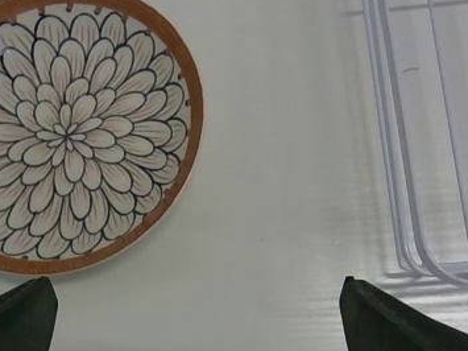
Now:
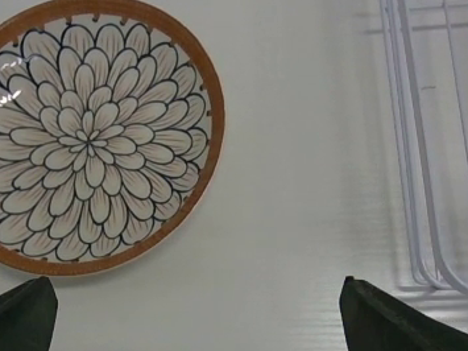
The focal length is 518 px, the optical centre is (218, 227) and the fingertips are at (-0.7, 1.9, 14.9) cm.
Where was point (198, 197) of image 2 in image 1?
[179, 189]
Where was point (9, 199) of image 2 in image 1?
out of view
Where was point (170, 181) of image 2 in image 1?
[151, 174]
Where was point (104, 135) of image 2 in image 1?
[82, 128]
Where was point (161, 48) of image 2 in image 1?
[137, 36]
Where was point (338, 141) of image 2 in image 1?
[320, 127]
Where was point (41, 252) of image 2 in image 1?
[21, 251]
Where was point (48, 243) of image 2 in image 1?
[28, 241]
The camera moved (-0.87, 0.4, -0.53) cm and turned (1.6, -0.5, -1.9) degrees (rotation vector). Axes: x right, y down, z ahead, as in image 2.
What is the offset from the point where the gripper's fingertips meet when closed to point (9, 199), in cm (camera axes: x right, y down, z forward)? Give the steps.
Same point in image 1: out of view, so can't triangulate
Depth ≈ 36.0 cm
Right of the camera = (x - centre x) × depth / focal length = (9 - 218) × 36.0 / 518 = -14.5 cm
Down from the camera = (y - centre y) × depth / focal length = (199 - 227) × 36.0 / 518 = -1.9 cm
Offset = (right, down, depth) - fingertips = (-14.5, -1.9, 36.0) - (-0.7, 1.9, 14.9) = (-13.8, -3.8, 21.1) cm
Between the fingers? no
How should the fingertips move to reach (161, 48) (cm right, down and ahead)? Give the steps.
Same point in image 1: (137, 36)
Lens distortion: small
Without the rotation = (137, 36) rotated by (-1.6, 0.5, 1.9) degrees = (148, 50)
Parallax in x = 148 - 161 = -13 px
Pixels from centre = 148 - 218 = -70 px
Depth = (focal length × move right - pixels from centre × move ahead) / parallax = (518 × (-0.87) - (-70) × (-0.53)) / (-13) = (-450.66 - 37.1) / (-13) = -487.76 / (-13) = 37.5 cm
Right of the camera = (x - centre x) × depth / focal length = (161 - 218) × 37.5 / 518 = -4.1 cm
Down from the camera = (y - centre y) × depth / focal length = (48 - 227) × 37.5 / 518 = -13.0 cm
Offset = (right, down, depth) - fingertips = (-4.1, -13.0, 37.5) - (-0.7, 1.9, 14.9) = (-3.4, -14.9, 22.6) cm
Between the fingers? no
